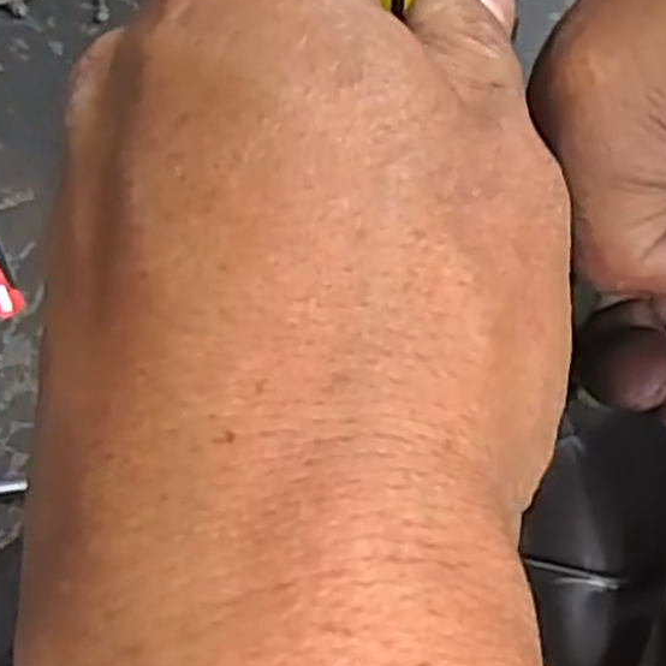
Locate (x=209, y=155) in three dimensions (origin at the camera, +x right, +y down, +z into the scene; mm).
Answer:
(-14, -19, 107)

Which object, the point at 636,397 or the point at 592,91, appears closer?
the point at 592,91

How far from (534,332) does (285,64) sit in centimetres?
4.2

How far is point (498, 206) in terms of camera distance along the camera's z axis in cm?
11.6

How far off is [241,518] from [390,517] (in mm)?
13

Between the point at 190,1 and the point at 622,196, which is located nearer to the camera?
the point at 190,1

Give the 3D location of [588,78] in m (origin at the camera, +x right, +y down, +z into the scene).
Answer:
(0.044, -0.044, 0.169)

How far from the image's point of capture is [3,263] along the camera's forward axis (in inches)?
21.82

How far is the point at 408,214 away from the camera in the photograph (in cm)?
10.4

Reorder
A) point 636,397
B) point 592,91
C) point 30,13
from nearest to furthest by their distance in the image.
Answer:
point 592,91
point 636,397
point 30,13

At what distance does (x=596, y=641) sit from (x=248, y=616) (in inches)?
9.24

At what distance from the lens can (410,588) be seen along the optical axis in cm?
8.1

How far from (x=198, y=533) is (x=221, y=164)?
1.63 inches

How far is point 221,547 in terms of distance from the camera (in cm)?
8.4

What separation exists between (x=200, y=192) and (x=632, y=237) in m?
0.103

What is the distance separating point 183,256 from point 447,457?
1.38 inches

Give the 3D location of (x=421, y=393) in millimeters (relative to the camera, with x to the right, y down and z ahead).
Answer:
(9, 6, 93)

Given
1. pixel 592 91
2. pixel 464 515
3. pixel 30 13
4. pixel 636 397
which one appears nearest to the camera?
pixel 464 515

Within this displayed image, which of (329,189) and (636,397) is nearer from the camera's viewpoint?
(329,189)

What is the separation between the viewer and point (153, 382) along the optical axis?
95 millimetres

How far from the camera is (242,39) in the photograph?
11.4 centimetres

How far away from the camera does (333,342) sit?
0.312 feet

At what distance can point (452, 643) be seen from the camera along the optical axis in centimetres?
8.0
